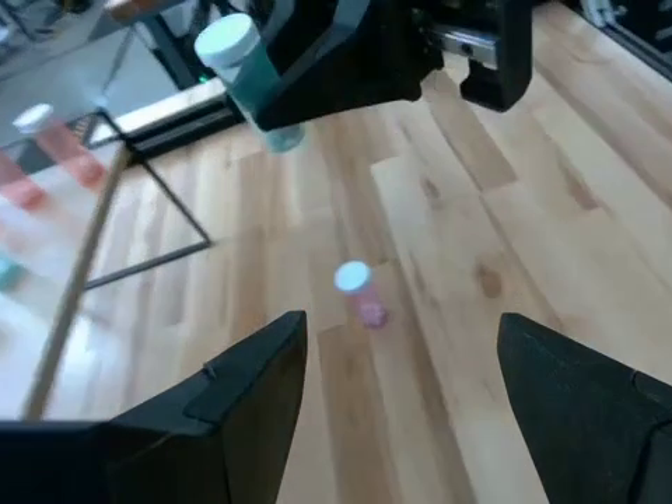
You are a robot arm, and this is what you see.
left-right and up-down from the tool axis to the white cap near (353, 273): left by 2.3 cm; down by 7.3 cm
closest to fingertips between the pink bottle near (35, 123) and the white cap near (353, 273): white cap
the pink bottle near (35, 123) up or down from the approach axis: up
